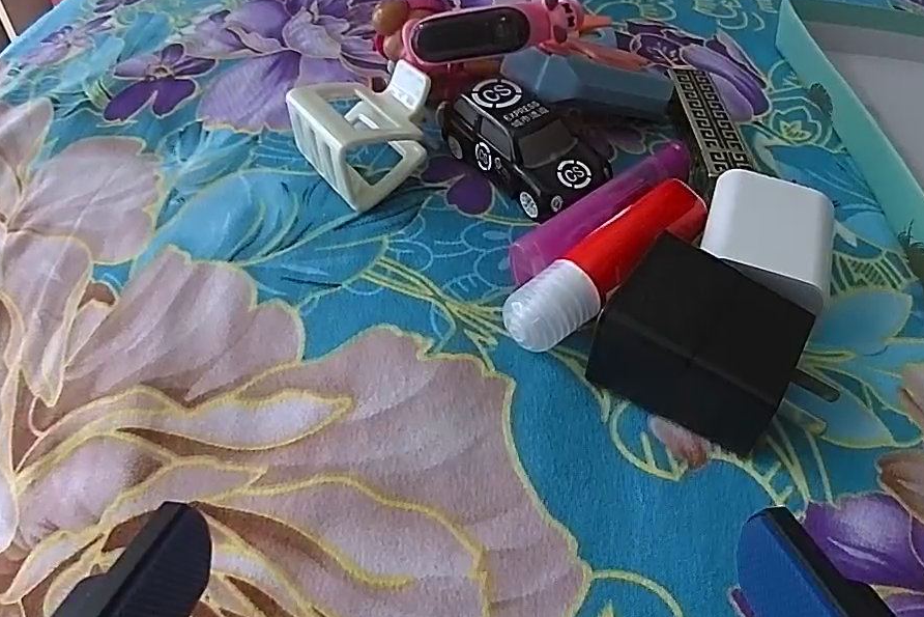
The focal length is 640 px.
Considering the gripper fingers open to 2 cm, is the black toy car at pixel (526, 145) too wide to fit between them?
A: Yes
B: No
A
To reach the red-and-white tube at pixel (597, 264), which way would the white charger at pixel (770, 232) need to slide across the image, right or left?
A: left
B: right
A
Picture the camera frozen in place: which way must the black charger at pixel (696, 341) move to reach the horizontal centre of the image?
A: right
B: left
B
Which way across the photo must the white charger at pixel (770, 232) be dragged so that it reaches the pink toy at pixel (500, 30)? Pick right or left.
A: left
B: right
A
I need the white charger at pixel (770, 232) at the black toy car at pixel (526, 145). Do I move it left or right in the picture?
A: right
B: left
B
In the frame, which way do you look from the white charger at pixel (770, 232) to find the pink toy at pixel (500, 30): down or up?
A: down
B: up
B
